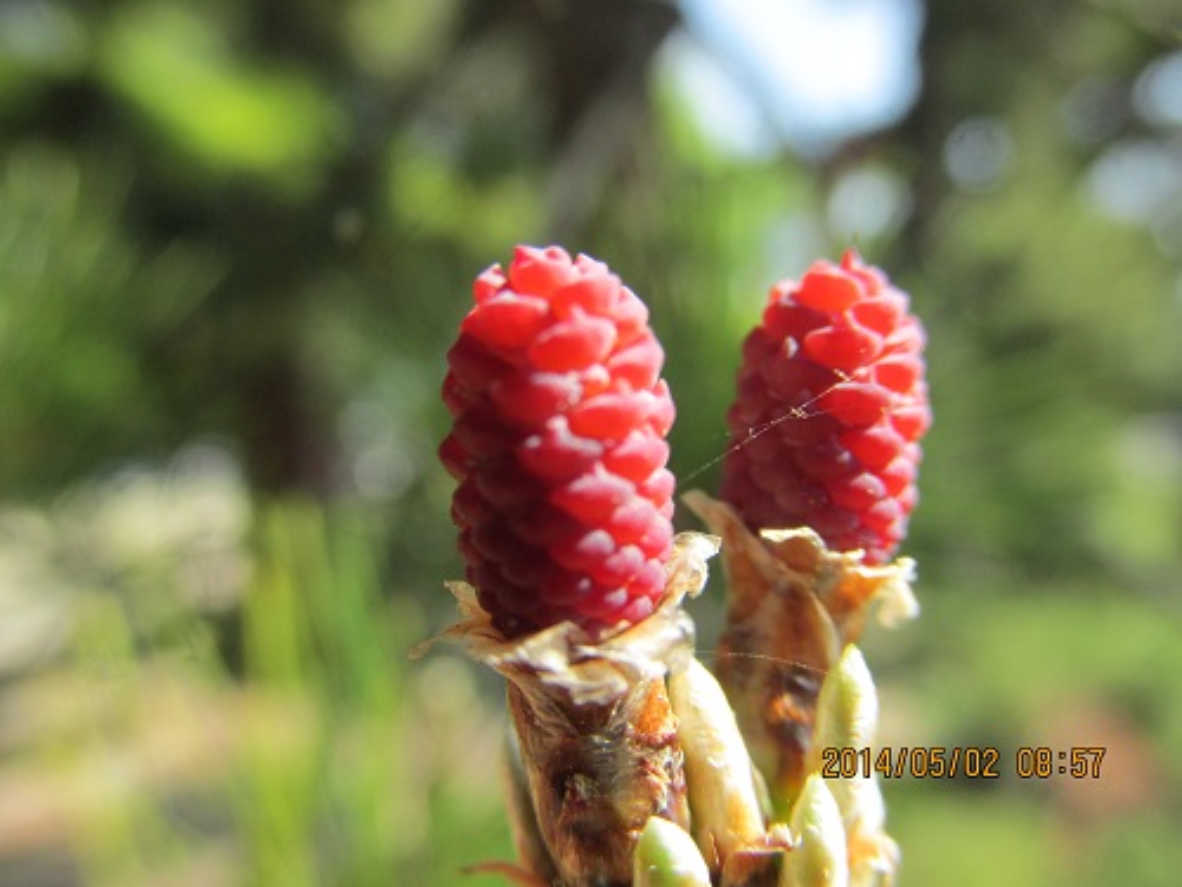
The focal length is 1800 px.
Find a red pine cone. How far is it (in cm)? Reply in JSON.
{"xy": [559, 445], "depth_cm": 5.0}
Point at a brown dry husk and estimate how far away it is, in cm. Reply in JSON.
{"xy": [790, 630], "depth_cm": 6.1}
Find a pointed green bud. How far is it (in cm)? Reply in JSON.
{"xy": [715, 765], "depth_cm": 5.7}
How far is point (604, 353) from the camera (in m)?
0.051
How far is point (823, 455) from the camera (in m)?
0.059
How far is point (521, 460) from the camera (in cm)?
5.1
